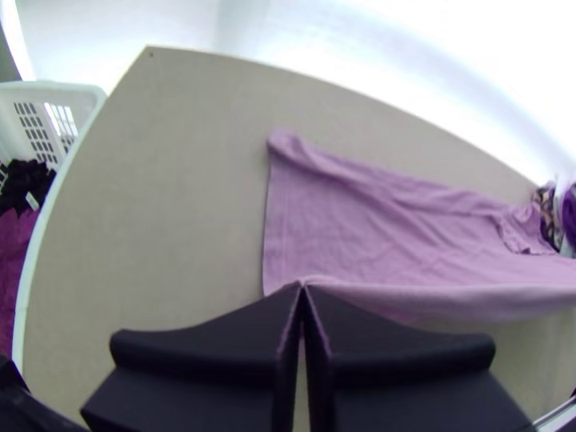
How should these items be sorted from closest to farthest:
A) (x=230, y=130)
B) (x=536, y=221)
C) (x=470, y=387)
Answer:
(x=470, y=387), (x=230, y=130), (x=536, y=221)

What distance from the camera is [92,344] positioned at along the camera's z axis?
0.672ft

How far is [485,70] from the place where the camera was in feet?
1.269

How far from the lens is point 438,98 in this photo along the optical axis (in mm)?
491

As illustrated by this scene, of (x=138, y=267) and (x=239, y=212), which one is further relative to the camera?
(x=239, y=212)

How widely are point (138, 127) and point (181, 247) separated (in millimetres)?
170

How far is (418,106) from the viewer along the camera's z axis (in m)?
0.486

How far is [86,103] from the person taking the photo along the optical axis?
0.327 meters

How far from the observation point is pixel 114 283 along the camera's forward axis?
235 mm

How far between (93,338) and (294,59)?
52.8 cm

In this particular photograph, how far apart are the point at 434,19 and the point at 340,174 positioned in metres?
0.328

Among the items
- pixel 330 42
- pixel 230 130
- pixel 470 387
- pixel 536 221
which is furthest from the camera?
pixel 536 221

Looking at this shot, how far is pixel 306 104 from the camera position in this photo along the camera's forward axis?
1.261ft

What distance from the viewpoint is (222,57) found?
0.384m

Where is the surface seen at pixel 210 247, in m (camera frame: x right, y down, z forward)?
(-0.080, 0.032, 0.275)

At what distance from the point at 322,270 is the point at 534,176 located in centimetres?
76.1

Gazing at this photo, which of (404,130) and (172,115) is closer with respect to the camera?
(172,115)

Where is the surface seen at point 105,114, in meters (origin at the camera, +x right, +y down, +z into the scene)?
(-0.251, -0.140, 0.298)

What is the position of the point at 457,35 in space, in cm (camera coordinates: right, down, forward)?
(29.2, -32.2, 33.9)

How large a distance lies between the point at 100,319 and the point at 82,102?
0.337 metres

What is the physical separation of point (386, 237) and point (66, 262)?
1.247 ft

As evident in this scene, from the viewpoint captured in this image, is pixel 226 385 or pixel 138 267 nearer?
pixel 226 385

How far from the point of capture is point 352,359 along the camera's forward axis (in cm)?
3.8
